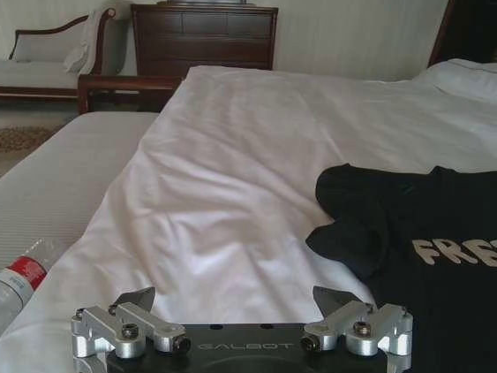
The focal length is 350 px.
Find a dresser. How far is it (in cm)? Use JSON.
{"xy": [177, 37], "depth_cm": 280.2}
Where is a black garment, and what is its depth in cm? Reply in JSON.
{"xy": [421, 223], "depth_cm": 47.9}
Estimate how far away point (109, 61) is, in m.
2.816
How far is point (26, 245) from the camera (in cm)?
70.8
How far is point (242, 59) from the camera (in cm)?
288.5
